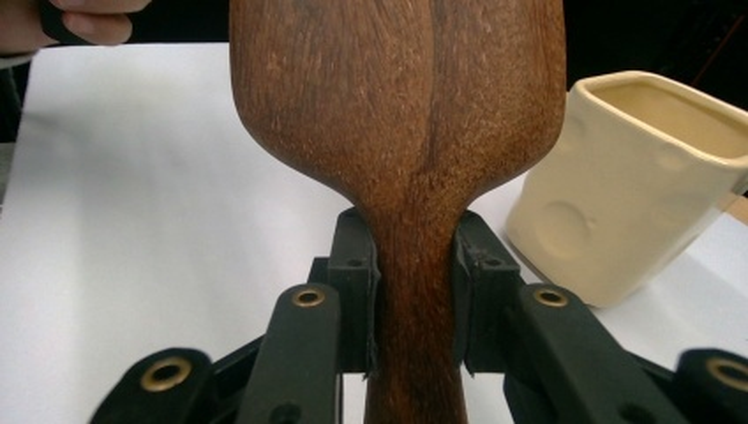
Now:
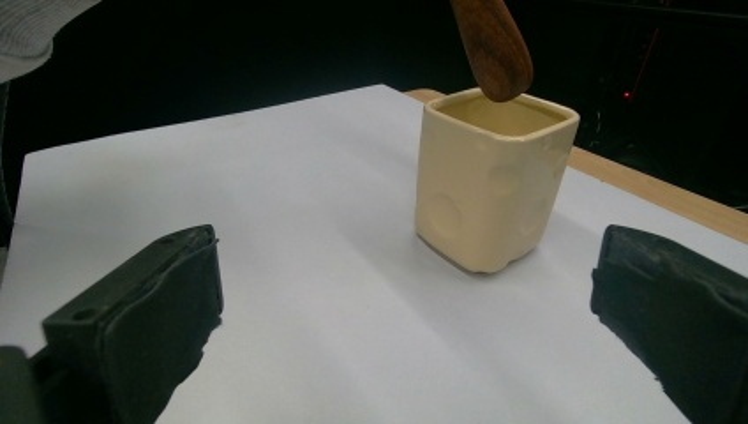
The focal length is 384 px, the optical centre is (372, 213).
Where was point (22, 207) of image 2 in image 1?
[29, 117]
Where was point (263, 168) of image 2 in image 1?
hidden
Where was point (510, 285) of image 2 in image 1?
[618, 325]
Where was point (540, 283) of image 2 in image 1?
[653, 329]
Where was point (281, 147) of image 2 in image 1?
hidden
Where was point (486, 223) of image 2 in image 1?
[623, 255]
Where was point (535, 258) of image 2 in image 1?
[643, 293]
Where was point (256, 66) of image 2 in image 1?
out of view
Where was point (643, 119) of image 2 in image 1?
hidden
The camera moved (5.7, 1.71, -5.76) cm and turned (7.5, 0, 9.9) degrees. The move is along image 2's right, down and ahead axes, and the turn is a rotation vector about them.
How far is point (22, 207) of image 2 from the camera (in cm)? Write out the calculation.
Same point in image 1: (29, 117)
Lens distortion: small
With the camera's turn undone = (29, 117) rotated by (-7.5, 0, -9.9) degrees = (27, 228)
Disparity in y = 228 - 207 = 21 px
Pixels from centre = 228 - 213 = 15 px
Depth = (focal length · move down - pixels from centre · move ahead) / disparity = (384 · 1.71 - 15 · (-5.76)) / 21 = (656.64 - (-86.4)) / 21 = 743.04 / 21 = 35.4 cm
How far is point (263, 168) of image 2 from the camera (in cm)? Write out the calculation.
Same point in image 1: hidden, so can't triangulate
Depth ≈ 41.5 cm
